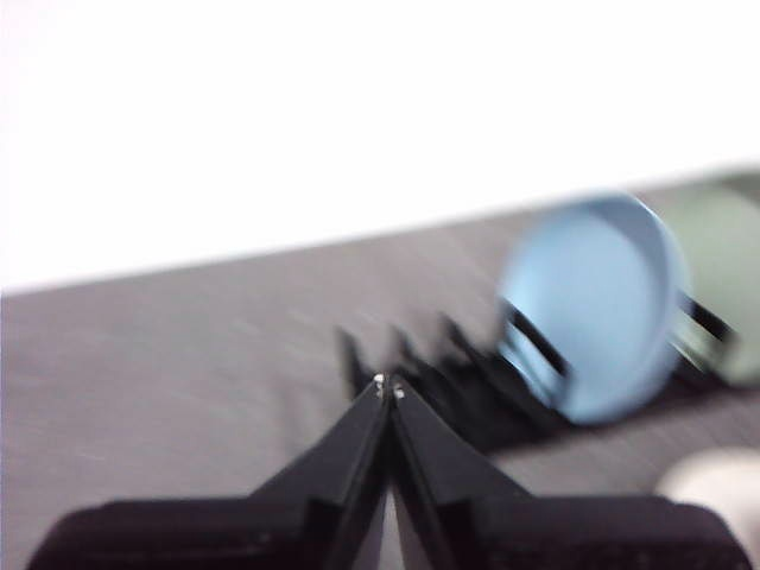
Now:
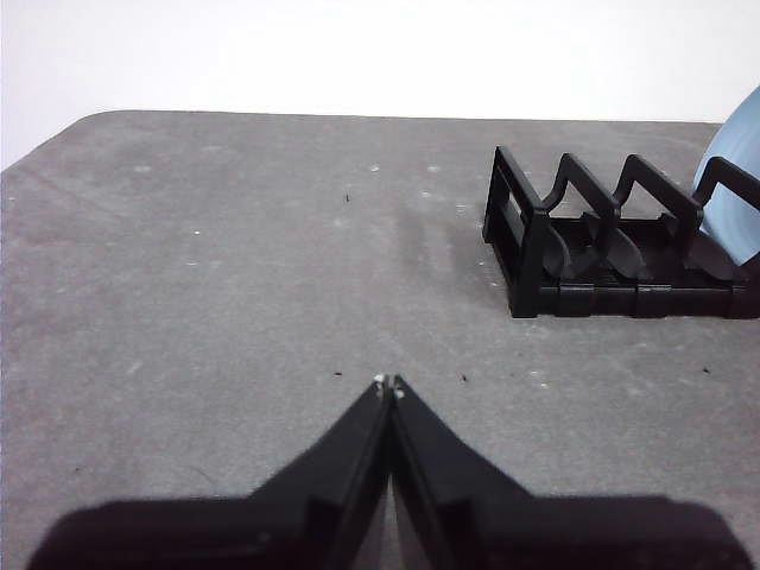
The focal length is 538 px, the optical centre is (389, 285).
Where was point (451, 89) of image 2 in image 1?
[303, 218]
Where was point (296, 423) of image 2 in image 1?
out of view
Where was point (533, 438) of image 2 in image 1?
out of view
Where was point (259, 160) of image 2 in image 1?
[131, 343]
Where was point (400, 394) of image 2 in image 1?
on the gripper
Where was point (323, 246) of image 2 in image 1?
[203, 445]
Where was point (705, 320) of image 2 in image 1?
[519, 449]
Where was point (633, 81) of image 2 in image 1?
[456, 183]
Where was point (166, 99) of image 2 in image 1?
[26, 279]
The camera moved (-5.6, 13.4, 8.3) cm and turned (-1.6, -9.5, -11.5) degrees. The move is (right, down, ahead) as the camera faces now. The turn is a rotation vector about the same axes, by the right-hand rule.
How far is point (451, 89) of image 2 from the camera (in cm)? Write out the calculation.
Match in image 1: (303, 218)
Lens distortion: small
Corrected for the turn = (303, 218) rotated by (1.6, 9.5, 11.5) degrees = (409, 197)
Disparity in y = 197 - 89 = 108 px
Pixels from centre = 197 - 285 = -88 px
Depth = (focal length * move down - pixels from centre * move ahead) / disparity = (538 * 13.4 - (-88) * 8.3) / 108 = (7209.2 - (-730.4)) / 108 = 7939.6 / 108 = 73.5 cm
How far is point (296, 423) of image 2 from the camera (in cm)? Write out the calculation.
Match in image 1: out of view, so can't triangulate
Estimated depth ~ 27.5 cm
